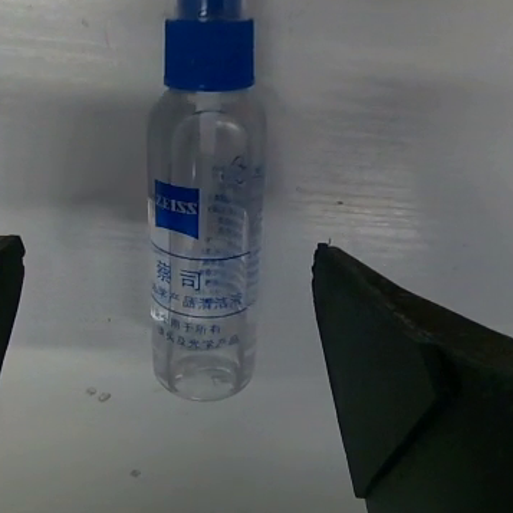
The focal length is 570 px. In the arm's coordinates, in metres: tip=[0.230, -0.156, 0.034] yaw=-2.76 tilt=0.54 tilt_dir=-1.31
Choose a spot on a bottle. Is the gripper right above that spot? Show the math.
Bottle: pixel (207, 124)
Going straight down, the gripper lands at: (163, 250)
Error right in the image ≈ 0.012 m
Error up in the image ≈ 0.034 m
Image right, in the arm's axes = (cos(yaw), sin(yaw)) = (cos(-2.76), sin(-2.76)) = (-0.928, -0.372)
Image up, in the arm's axes = (-sin(yaw), cos(yaw)) = (0.372, -0.928)
Move = error right · image right + error up · image up = 0.012 · (-0.928, -0.372) + 0.034 · (0.372, -0.928) = (0.002, -0.036) m
Goal = tip + move = (0.230, -0.156) + (0.002, -0.036) = (0.232, -0.192) m
Distance to move = √(0.002² + (-0.036)²) = 0.036 m
Lined up (within 0.02 m)? 0.036 ≥ 0.02, so no
